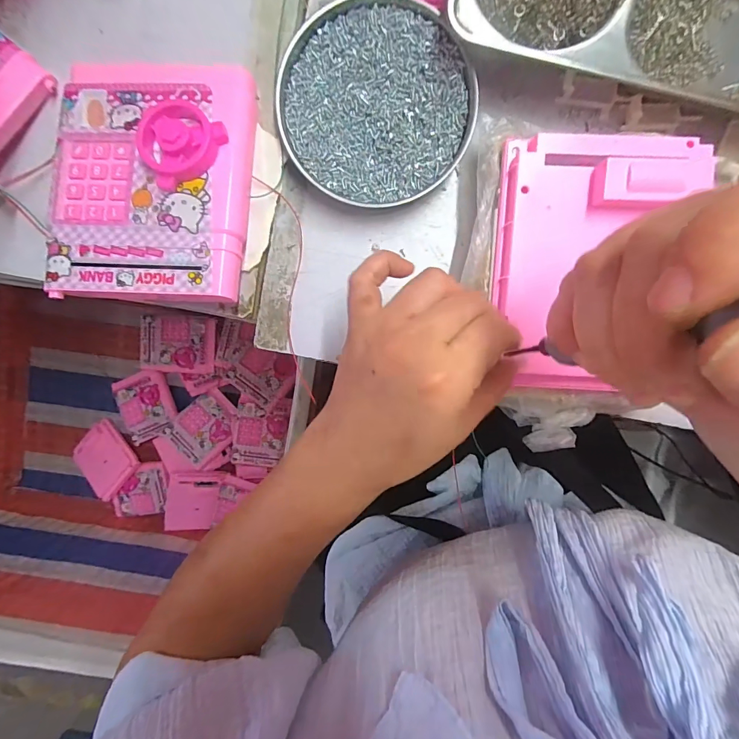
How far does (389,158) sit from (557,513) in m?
0.28

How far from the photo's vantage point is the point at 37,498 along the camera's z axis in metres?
1.01

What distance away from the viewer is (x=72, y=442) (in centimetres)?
100.7

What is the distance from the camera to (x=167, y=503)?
37.99 inches

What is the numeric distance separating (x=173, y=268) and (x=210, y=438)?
0.76 metres

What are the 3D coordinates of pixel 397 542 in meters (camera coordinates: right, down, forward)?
(0.027, 0.164, 0.378)

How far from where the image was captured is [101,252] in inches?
10.31

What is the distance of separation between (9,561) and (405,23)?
1.15 meters

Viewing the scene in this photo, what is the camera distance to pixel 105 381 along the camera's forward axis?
1.01m

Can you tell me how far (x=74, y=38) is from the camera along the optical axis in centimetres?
28.7

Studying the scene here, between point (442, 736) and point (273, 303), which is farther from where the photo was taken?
point (273, 303)

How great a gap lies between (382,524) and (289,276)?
257 millimetres

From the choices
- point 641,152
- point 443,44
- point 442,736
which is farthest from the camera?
point 443,44

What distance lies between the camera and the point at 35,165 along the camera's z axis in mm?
293

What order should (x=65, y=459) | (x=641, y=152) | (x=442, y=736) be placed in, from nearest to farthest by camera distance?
(x=442, y=736), (x=641, y=152), (x=65, y=459)

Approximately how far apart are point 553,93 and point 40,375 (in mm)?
1182

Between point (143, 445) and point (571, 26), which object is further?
point (143, 445)

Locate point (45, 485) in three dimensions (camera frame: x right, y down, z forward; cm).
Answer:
(-82.6, 29.6, 101.1)

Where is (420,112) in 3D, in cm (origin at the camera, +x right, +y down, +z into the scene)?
(3.7, -18.5, 28.5)

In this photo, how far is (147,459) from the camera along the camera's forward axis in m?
0.98

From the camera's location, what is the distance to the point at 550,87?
290 millimetres

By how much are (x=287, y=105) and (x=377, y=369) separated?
8.49 inches

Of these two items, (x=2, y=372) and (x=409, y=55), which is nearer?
(x=409, y=55)
